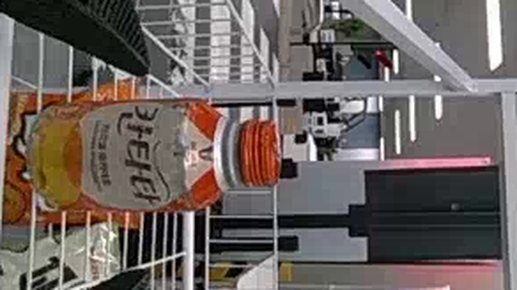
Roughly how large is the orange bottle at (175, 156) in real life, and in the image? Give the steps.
Real size ≈ 13.0 cm
Edge pixels: (29, 156), (278, 156)
Apparent size = 278 - 29 = 249 px
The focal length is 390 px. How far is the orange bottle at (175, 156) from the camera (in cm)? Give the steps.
Depth = focal length * real size / apparent size = 390 * 13.0 / 249 = 20.4 cm
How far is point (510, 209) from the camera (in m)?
0.40
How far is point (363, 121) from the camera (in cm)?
830.3
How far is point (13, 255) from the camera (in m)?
0.40
